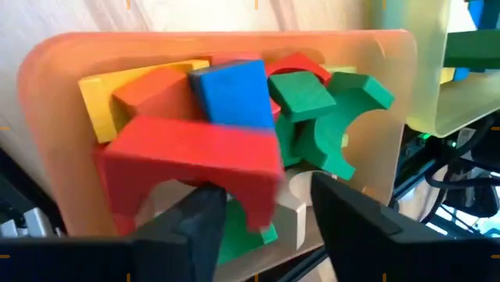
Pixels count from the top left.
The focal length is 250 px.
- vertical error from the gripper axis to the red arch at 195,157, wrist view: 2 cm up
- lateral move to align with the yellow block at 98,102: 7 cm left
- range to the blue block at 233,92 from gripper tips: 4 cm
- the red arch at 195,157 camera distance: 8 cm
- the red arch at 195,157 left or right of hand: left
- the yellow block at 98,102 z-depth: 10 cm
